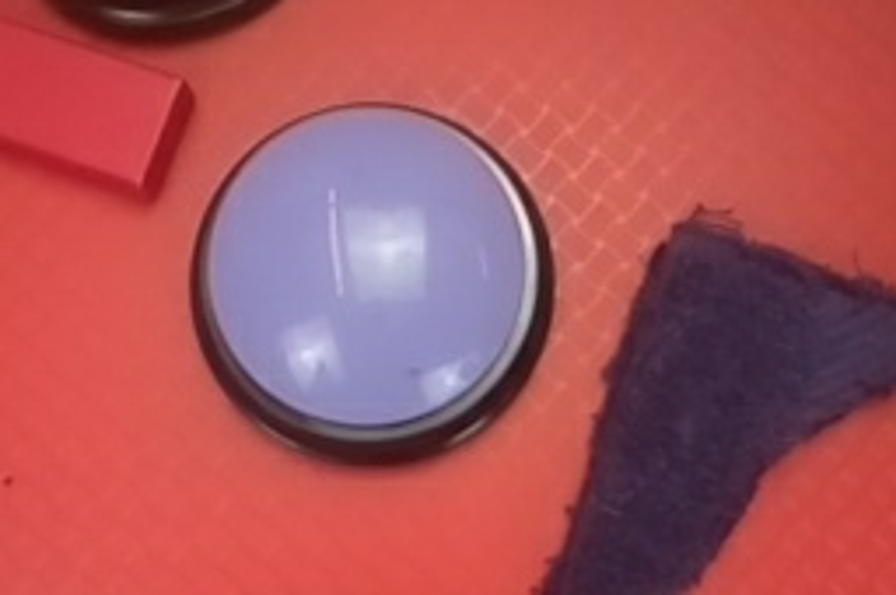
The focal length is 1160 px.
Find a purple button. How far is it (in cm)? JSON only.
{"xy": [365, 274], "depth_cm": 25.4}
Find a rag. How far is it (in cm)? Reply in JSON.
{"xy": [729, 414], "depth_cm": 27.6}
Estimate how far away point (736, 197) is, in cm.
28.9
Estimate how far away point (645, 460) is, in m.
0.274
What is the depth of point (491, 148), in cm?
28.7
